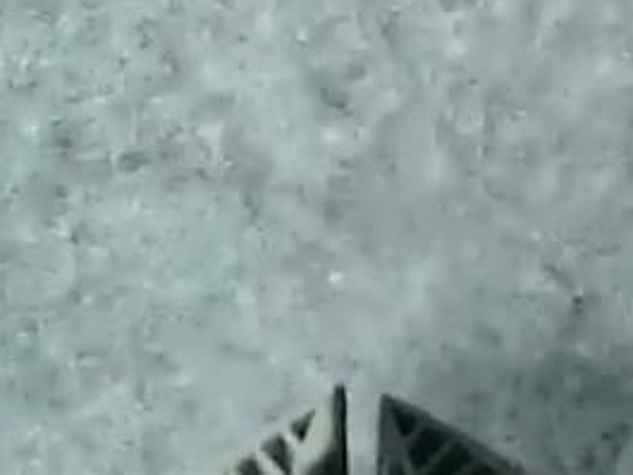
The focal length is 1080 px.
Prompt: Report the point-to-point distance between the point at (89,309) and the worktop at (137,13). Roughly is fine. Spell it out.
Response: Five centimetres

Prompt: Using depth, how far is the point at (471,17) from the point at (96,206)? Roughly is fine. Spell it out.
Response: Seven centimetres

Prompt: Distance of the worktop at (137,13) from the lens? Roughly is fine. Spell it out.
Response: Eighteen centimetres

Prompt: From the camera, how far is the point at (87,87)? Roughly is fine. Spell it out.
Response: Eighteen centimetres

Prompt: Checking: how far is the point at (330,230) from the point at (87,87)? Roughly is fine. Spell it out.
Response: Five centimetres

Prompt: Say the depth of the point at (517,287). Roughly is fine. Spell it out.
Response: Sixteen centimetres

